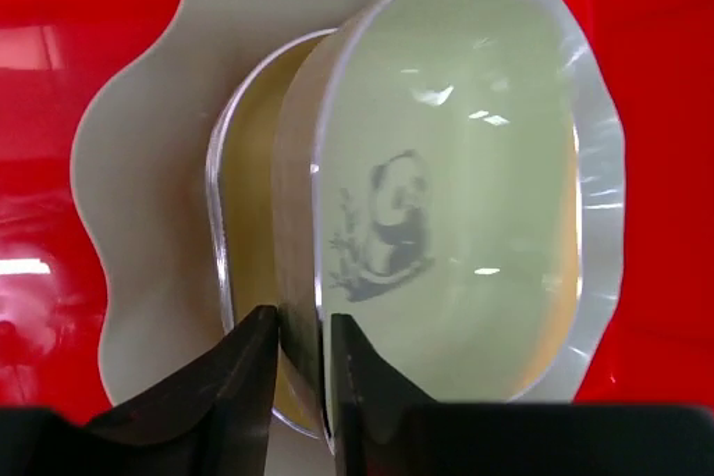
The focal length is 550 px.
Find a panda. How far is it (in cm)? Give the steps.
Pixel: (395, 248)
Endpoints: (395, 156), (395, 279)
Apparent span = 279 - 156 = 123 px
Physical span ≈ 4.8 cm
Depth = focal length * physical span / apparent span = 550 * 4.8 / 123 = 21.5 cm
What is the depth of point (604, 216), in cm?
24.0
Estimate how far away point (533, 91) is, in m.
0.202
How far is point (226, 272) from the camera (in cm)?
18.6
